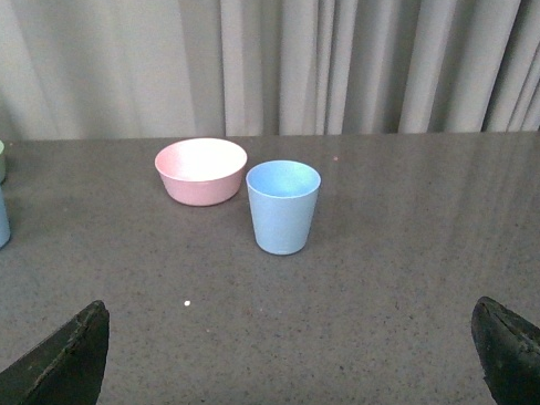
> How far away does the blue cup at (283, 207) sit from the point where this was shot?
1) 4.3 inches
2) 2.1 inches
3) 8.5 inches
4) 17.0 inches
4
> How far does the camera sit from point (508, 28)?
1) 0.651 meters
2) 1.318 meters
1
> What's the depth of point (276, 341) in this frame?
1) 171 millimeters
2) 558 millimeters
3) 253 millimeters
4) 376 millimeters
4
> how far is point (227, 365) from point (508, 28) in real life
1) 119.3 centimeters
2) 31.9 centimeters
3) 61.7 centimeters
3
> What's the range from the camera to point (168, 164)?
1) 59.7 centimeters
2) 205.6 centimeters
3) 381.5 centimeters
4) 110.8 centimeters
1
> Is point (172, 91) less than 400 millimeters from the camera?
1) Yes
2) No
2
